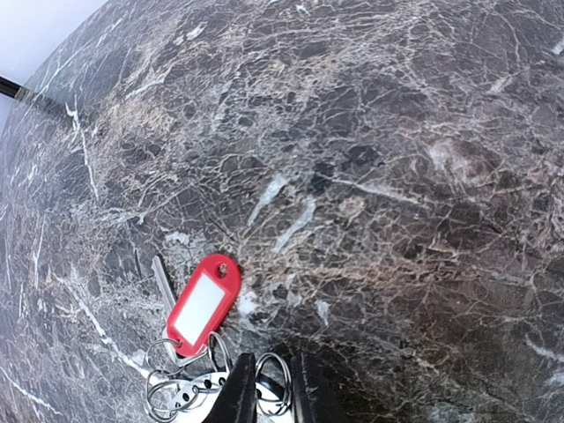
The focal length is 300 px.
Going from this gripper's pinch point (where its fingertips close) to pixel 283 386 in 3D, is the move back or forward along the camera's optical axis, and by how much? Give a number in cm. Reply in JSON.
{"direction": "back", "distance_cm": 2.3}

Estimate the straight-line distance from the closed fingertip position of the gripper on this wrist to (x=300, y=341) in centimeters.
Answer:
1.2

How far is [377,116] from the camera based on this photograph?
10.1 centimetres

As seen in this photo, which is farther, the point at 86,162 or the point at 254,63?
the point at 86,162

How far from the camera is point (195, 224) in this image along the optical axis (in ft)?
0.428

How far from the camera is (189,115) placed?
0.148 m

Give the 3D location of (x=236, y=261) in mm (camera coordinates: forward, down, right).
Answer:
(117, 19, -14)

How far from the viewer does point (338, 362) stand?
9.1cm

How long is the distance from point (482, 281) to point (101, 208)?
19.9cm

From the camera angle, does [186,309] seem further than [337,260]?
Yes

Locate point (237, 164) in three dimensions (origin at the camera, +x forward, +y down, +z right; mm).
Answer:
(126, -20, -15)

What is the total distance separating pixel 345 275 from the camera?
0.096 meters

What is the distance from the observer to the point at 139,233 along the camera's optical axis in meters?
0.148

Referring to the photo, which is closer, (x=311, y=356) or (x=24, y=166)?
(x=311, y=356)

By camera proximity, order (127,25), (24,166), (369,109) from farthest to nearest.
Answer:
(24,166)
(127,25)
(369,109)

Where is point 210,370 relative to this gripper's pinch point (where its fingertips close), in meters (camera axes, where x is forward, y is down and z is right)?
(0.019, 0.014, -0.027)

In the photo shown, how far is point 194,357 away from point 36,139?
348 millimetres

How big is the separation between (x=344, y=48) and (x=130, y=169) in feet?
0.433

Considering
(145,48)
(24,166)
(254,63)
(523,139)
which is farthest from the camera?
(24,166)

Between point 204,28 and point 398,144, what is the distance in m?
0.142

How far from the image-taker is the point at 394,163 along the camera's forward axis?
96 millimetres

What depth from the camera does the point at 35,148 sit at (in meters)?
0.283

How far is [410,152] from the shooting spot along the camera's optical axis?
93mm

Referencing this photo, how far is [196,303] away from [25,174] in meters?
0.336

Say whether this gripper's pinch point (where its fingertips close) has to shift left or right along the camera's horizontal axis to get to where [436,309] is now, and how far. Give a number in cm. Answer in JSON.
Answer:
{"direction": "right", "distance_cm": 4.9}

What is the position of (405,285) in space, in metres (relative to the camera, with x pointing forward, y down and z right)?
(0.086, 0.023, 0.041)

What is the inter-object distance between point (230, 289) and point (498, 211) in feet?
0.324
